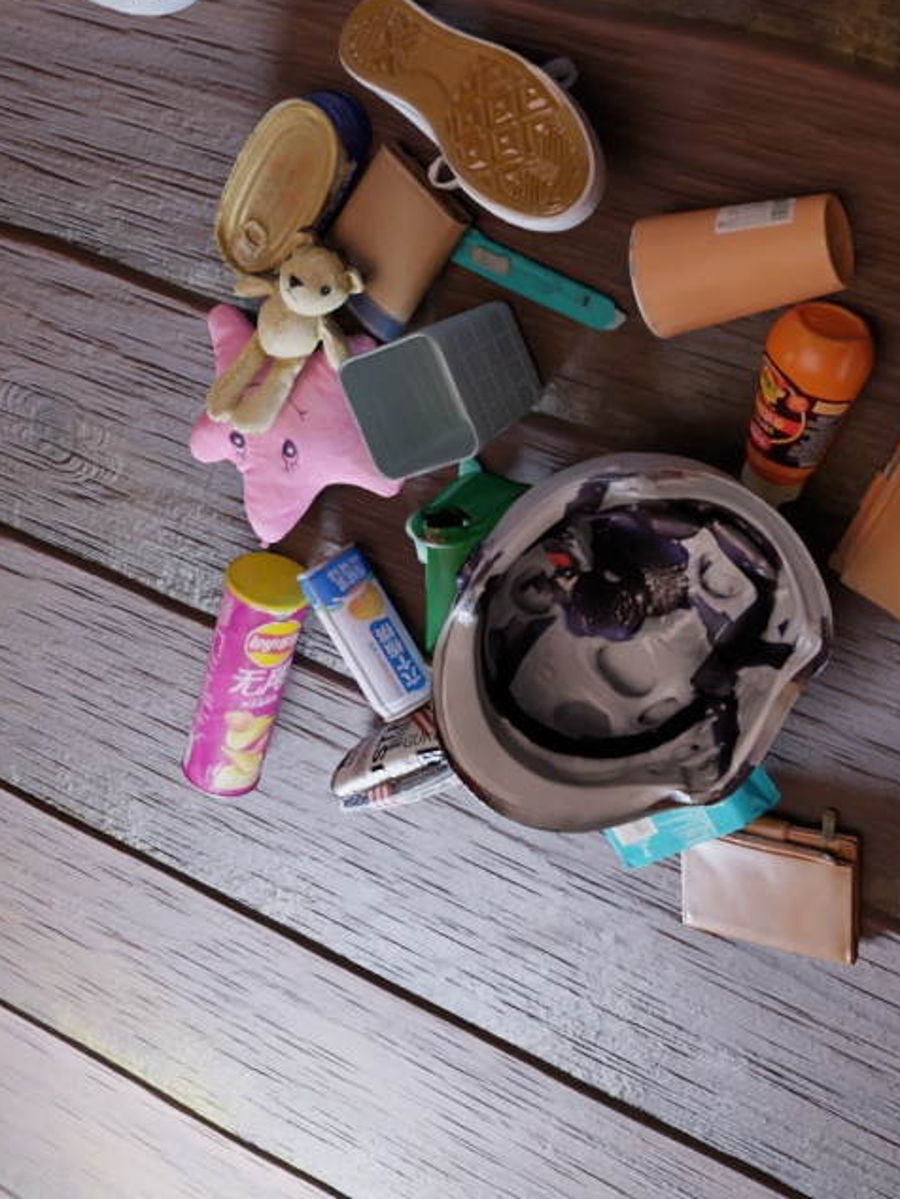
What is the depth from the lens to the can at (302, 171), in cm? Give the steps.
Opposite edges: (341, 93), (234, 271)
Actual size parallel to the image plane ≈ 14.8 cm
Size in the image = √((341 - 234)² + (271 - 93)²) = 208 px
Focal length ≈ 1730 px
Depth = focal length · actual size / size in the image = 1730 · 14.8 / 208 = 123.1 cm
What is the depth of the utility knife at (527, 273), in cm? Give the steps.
Opposite edges: (458, 242), (623, 324)
Actual size parallel to the image plane ≈ 12.6 cm
Size in the image = √((623 - 458)² + (324 - 242)²) = 184 px
Depth = focal length · actual size / size in the image = 1730 · 12.6 / 184 = 118.5 cm
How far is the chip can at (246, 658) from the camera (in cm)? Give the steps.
Opposite edges: (273, 553), (221, 796)
Actual size parallel to the image plane ≈ 20.4 cm
Size in the image = √((273 - 221)² + (796 - 553)²) = 249 px
Depth = focal length · actual size / size in the image = 1730 · 20.4 / 249 = 141.7 cm
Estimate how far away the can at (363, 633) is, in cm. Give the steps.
Opposite edges: (325, 560), (413, 710)
Actual size parallel to the image plane ≈ 13.5 cm
Size in the image = √((413 - 325)² + (710 - 560)²) = 174 px
Depth = focal length · actual size / size in the image = 1730 · 13.5 / 174 = 134.2 cm
